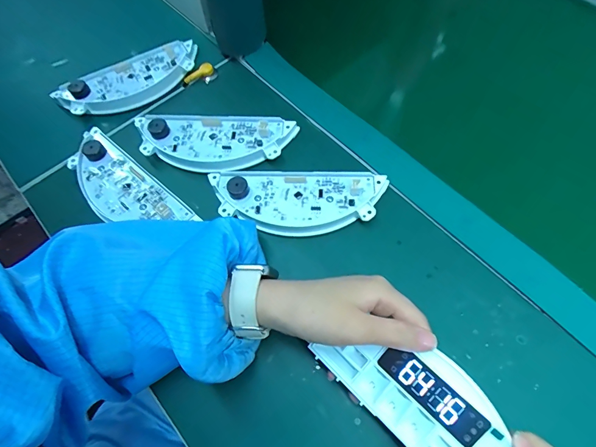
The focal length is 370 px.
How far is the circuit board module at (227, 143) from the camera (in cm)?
40.2
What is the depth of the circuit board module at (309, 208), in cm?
36.7
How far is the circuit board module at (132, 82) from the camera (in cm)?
44.9
